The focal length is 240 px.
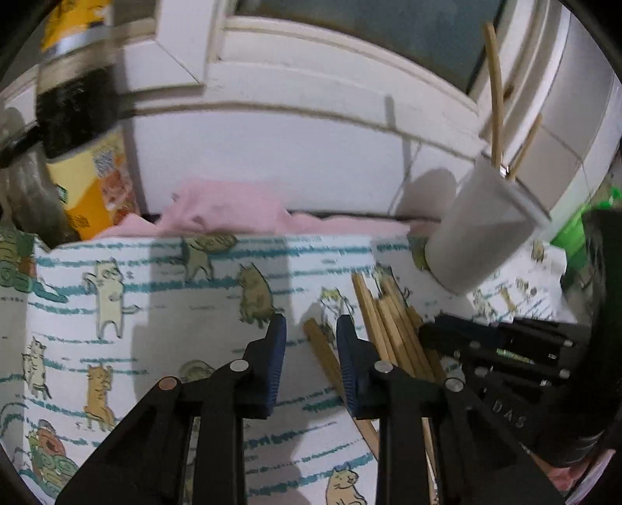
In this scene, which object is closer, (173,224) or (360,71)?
(173,224)

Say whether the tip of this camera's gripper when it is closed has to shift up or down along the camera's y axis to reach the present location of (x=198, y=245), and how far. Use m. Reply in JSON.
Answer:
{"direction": "up", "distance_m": 0.044}

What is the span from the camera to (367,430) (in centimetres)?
11.2

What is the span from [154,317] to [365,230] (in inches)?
7.36

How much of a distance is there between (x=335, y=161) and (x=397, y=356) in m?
0.163

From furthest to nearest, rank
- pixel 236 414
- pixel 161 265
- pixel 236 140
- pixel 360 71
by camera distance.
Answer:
pixel 360 71, pixel 236 140, pixel 161 265, pixel 236 414

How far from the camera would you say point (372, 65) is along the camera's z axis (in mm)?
182

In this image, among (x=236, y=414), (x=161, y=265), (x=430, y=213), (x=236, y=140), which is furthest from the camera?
(x=430, y=213)

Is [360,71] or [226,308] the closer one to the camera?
[226,308]

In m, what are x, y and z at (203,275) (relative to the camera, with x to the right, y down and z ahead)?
(-0.069, 0.010, 0.145)

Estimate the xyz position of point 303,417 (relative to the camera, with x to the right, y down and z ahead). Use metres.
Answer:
(-0.004, 0.088, 0.112)

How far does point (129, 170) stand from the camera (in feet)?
0.460

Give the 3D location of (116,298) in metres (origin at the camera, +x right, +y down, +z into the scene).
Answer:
(-0.124, 0.025, 0.114)

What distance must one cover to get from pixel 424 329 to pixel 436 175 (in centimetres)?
17.5

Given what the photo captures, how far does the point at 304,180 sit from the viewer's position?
0.658ft

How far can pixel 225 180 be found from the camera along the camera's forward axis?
17.9cm

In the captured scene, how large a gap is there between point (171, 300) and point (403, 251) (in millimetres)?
197

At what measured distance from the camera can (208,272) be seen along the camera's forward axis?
14.7 cm

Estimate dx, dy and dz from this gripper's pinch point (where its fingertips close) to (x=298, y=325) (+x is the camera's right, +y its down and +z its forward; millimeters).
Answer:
(-7, 7, 18)

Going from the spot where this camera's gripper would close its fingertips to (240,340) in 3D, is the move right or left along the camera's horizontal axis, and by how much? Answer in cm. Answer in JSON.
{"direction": "left", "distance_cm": 4.1}

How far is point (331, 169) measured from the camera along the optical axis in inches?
7.81

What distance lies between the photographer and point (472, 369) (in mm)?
97

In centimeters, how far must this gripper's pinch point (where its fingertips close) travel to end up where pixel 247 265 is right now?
6.0

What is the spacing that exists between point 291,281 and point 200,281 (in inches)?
2.45

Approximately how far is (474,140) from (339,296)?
25.4cm

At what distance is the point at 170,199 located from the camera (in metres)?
0.173

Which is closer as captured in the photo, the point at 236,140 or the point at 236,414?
the point at 236,414
